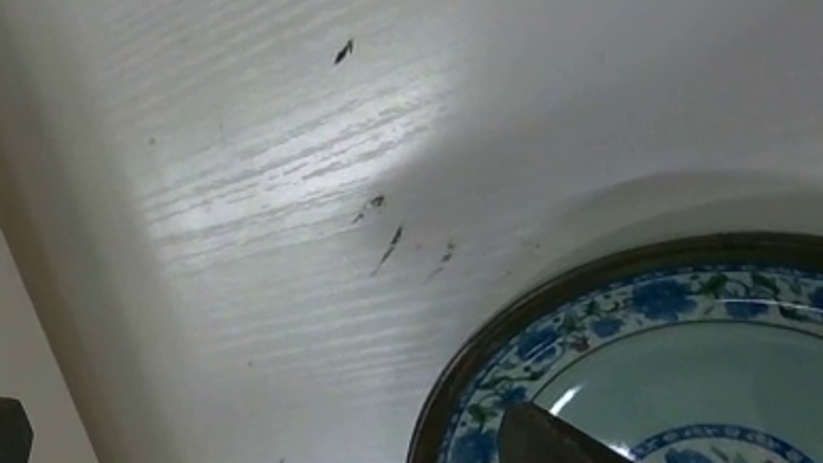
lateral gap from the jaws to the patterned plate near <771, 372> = Right by 4.4 inches
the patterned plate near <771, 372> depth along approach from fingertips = 1.1 inches
